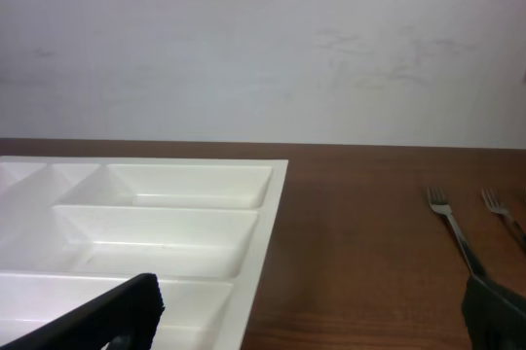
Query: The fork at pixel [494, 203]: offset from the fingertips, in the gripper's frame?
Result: 25.6 cm to the right, then 14.8 cm down, then 31.1 cm forward
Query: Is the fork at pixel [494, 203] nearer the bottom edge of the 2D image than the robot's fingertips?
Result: nope
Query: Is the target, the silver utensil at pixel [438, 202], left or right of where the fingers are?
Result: right
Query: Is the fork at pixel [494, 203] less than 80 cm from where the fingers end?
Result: yep
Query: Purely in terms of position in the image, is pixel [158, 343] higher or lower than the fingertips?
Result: lower
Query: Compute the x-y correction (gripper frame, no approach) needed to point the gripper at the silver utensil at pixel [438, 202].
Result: 17.9 cm to the right, then 14.8 cm down
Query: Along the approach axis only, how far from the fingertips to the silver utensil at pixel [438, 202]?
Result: approximately 31.4 cm
